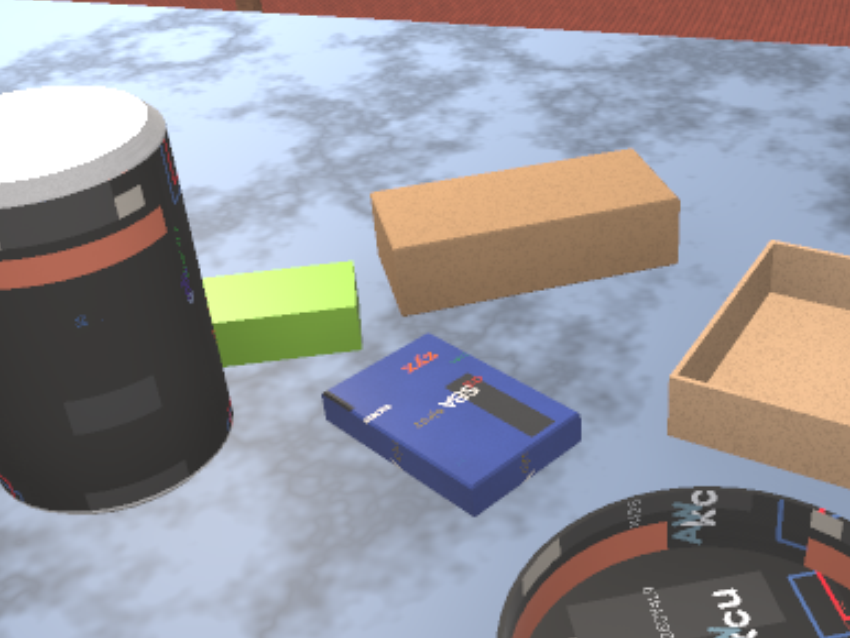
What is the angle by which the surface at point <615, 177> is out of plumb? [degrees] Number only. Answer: 90
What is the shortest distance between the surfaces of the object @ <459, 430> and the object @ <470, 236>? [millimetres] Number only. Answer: 30
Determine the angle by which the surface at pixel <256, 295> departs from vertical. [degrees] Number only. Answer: 90
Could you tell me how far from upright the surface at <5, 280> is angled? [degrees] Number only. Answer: 0
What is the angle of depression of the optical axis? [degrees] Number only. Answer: 33
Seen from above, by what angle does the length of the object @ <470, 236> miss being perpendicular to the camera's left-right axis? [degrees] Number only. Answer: 81
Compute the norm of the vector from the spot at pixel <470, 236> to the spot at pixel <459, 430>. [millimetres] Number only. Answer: 94
